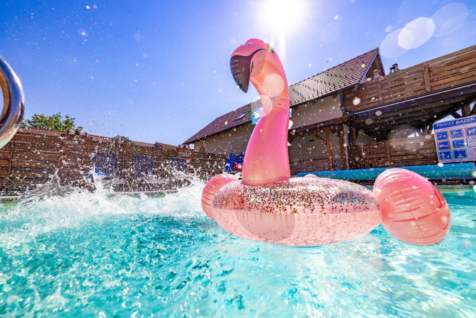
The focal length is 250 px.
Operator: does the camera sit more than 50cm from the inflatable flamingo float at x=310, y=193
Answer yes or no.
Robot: yes
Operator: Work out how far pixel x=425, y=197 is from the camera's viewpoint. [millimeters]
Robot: 1163mm
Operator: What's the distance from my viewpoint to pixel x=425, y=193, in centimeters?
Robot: 116.6cm
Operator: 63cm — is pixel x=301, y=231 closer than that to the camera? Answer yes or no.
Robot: no
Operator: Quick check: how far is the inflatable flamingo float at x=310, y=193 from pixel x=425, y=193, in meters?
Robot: 0.528m
